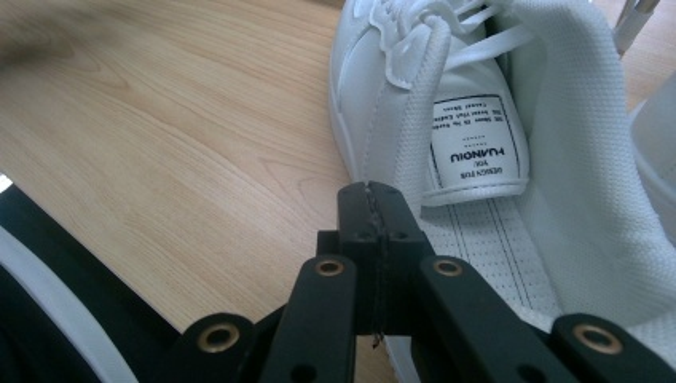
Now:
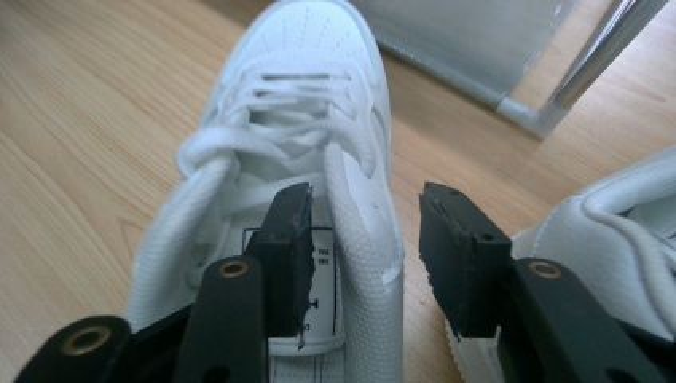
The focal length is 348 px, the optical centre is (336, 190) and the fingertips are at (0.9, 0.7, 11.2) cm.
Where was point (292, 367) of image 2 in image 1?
[474, 228]
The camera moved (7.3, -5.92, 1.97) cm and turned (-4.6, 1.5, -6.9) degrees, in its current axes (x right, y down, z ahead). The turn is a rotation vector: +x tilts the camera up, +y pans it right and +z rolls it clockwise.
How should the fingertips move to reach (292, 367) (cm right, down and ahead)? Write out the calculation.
In image 1: (474, 228)
Lens distortion: small
Without the rotation = (474, 228) rotated by (4.6, -1.5, 6.9) degrees = (459, 215)
Shift in x = 459 − 292 = 167 px
Pixels from centre = 459 − 336 = 123 px
Depth = (focal length × move right − pixels from centre × move ahead) / shift = (348 × 7.3 − 123 × 1.97) / 167 = (2540.4 − 242.31) / 167 = 2298.09 / 167 = 13.8 cm
Right of the camera = (x − centre x) × depth / focal length = (292 − 336) × 13.8 / 348 = -1.7 cm
Down from the camera = (y − centre y) × depth / focal length = (367 − 190) × 13.8 / 348 = 7.0 cm
Offset = (right, down, depth) − fingertips = (-1.7, 7.0, 13.8) − (0.9, 0.7, 11.2) = (-2.6, 6.3, 2.6) cm
Is that point where the fingertips would close? no
